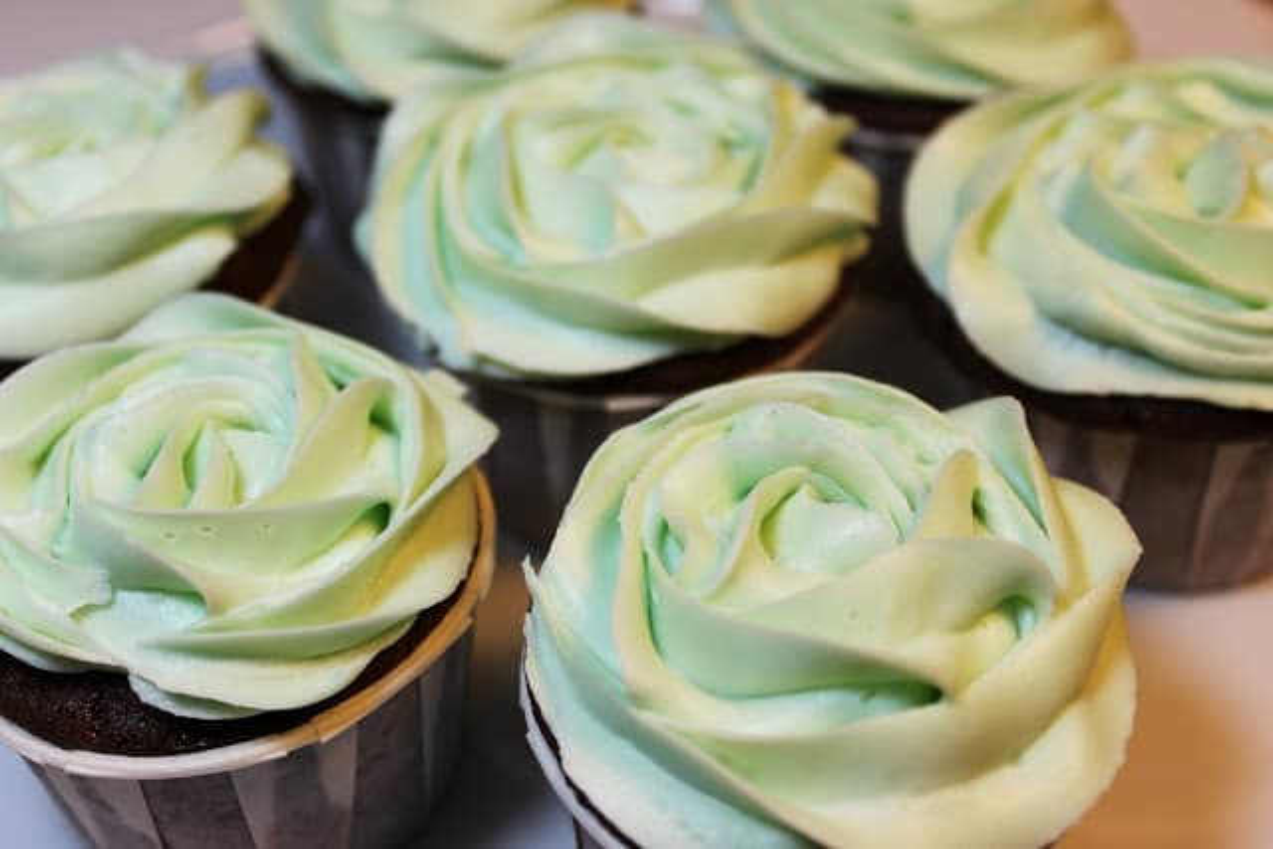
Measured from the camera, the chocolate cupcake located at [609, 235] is 29 centimetres away.
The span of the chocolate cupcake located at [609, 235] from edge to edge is 7 centimetres.
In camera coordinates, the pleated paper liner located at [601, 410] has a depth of 29 centimetres.
